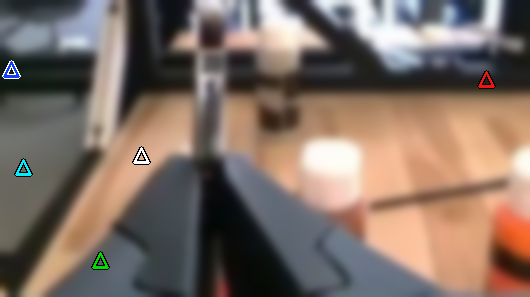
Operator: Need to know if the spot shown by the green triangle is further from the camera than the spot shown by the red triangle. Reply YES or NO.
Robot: NO
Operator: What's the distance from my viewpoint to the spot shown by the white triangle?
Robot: About 46.0 cm
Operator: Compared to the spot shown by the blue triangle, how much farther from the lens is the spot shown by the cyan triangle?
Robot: About 139.6 cm
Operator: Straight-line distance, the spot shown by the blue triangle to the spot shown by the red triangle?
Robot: About 47.6 cm
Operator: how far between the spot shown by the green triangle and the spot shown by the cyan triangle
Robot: About 211.2 cm
